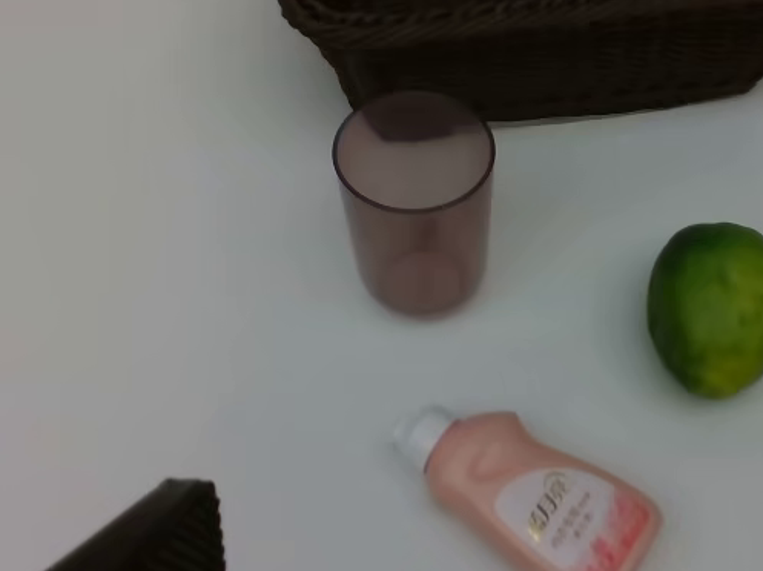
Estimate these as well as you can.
Which thirds line could the pink soap bottle at pixel <530, 505> reach without crossing the centre of the frame: right or left?
Right

With pixel rows counted downward from the top edge, which has the larger row number, the pink soap bottle at pixel <530, 505> or the green fruit at pixel <717, 307>?
The pink soap bottle

Seen from the reverse side of a transparent slide of this photo, which side of the green fruit at pixel <717, 307> is the pink soap bottle at pixel <530, 505> on: left or right?
Right

To reach the dark brown basket at pixel <568, 48> from the image centre, should the gripper move towards or away from the image's right edge?
Towards

